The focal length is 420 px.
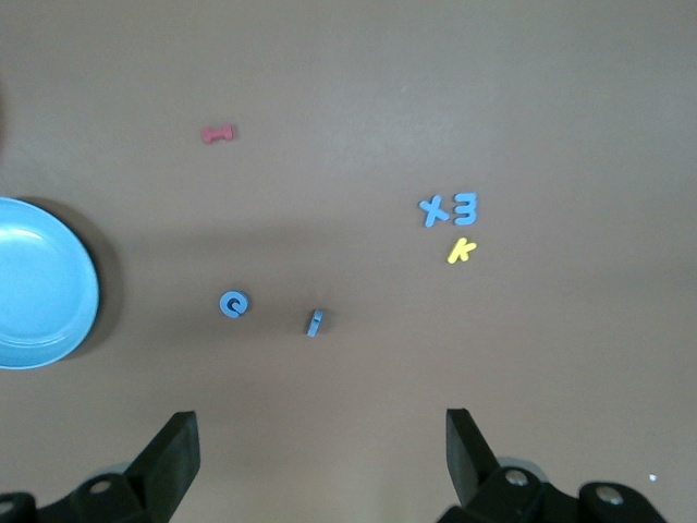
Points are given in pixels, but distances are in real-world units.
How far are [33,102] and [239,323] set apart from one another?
32.6 centimetres

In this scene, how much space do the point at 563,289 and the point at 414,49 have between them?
334mm

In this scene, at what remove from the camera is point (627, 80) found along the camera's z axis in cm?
47.2

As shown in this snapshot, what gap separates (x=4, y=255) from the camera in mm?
476

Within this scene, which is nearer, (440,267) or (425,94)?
(425,94)

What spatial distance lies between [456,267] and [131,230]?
15.08 inches

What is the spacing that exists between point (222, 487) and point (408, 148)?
495 mm

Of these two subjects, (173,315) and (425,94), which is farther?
(173,315)

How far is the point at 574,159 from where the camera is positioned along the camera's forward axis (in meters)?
0.487

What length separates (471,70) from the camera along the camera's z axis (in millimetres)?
463

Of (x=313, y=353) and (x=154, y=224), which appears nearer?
(x=154, y=224)

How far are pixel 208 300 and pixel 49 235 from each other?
19.0 centimetres

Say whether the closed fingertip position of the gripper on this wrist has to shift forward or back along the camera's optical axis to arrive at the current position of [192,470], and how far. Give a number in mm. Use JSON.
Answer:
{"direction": "back", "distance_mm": 22}

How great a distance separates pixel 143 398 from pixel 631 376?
0.629m

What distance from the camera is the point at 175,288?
0.497 meters

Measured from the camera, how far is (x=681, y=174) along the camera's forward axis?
1.629ft

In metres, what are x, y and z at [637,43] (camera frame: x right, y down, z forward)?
(0.319, -0.245, 0.464)

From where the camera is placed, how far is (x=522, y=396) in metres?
0.547

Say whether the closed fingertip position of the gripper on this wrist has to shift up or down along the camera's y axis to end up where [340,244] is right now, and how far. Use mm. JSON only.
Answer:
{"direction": "up", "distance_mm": 82}

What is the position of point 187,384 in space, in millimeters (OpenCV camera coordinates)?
(-203, 150, 523)

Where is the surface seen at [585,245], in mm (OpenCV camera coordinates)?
(285, -21, 509)

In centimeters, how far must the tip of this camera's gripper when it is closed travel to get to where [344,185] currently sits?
35.2

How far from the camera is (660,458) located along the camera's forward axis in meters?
0.576

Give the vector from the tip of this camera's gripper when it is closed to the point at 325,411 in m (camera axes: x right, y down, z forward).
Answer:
(-0.022, 0.130, 0.375)

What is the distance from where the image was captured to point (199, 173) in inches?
18.60
